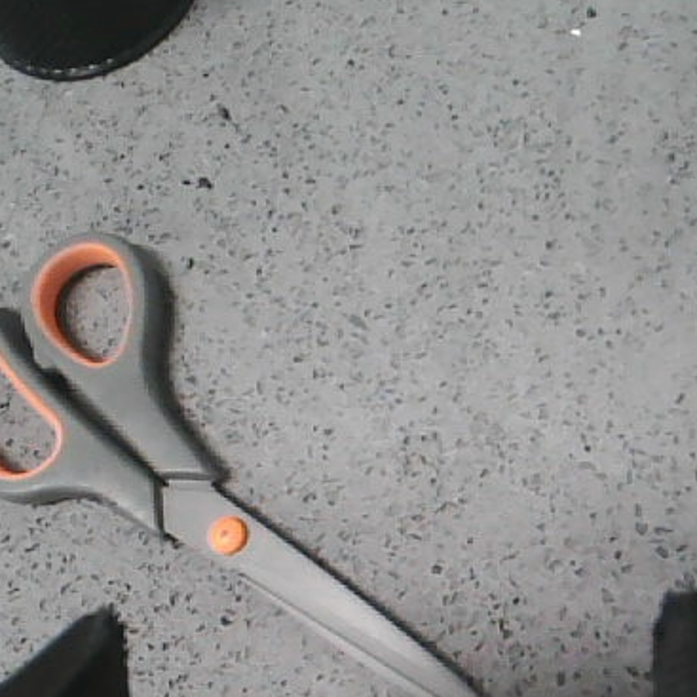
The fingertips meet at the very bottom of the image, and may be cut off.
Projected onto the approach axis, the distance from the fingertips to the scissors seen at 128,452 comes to 13.7 centimeters.
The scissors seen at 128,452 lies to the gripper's left.
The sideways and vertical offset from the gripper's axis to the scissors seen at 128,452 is 7.2 centimeters left and 2.7 centimeters down.
